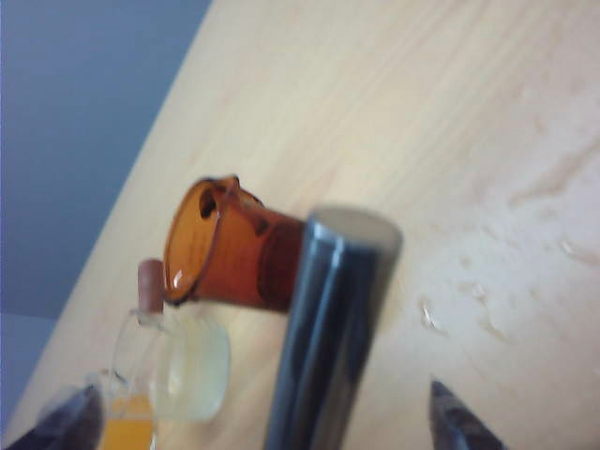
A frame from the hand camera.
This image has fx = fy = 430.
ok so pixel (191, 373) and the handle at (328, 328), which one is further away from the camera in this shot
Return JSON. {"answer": "pixel (191, 373)"}
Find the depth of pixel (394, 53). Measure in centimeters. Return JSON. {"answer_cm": 21.4}
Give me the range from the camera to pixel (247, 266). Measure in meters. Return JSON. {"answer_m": 0.186}
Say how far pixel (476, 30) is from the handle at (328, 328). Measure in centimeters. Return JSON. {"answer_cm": 15.2}
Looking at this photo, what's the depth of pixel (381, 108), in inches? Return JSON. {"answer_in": 8.3}
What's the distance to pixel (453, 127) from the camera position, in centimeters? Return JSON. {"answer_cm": 17.1}
